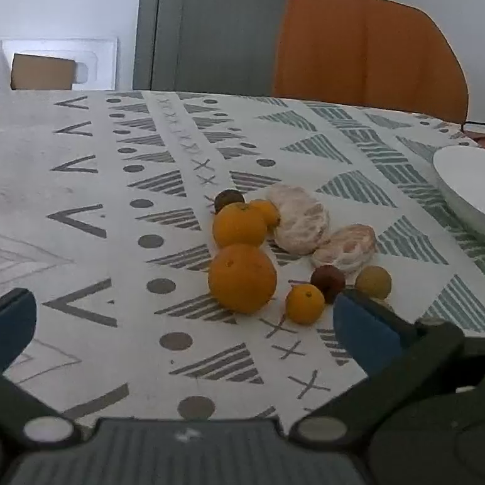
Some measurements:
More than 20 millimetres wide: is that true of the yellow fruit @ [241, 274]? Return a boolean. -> True
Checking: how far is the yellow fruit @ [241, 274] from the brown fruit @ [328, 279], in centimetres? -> 6.3 centimetres.
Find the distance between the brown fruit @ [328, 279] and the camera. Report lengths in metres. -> 0.287 metres.
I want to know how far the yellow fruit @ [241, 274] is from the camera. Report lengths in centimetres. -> 26.7 centimetres.
